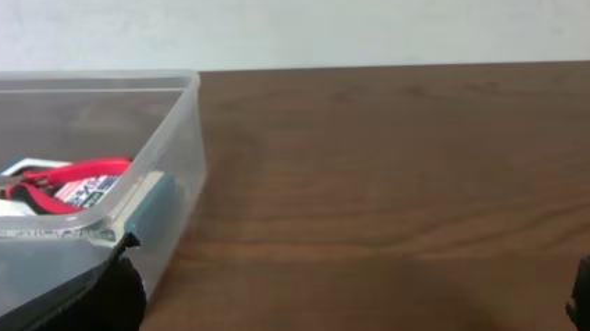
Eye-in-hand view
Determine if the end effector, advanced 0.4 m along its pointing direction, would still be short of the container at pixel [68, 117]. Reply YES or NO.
NO
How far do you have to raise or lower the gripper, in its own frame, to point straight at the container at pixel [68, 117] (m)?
down: 0.086
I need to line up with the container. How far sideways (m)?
left: 0.259
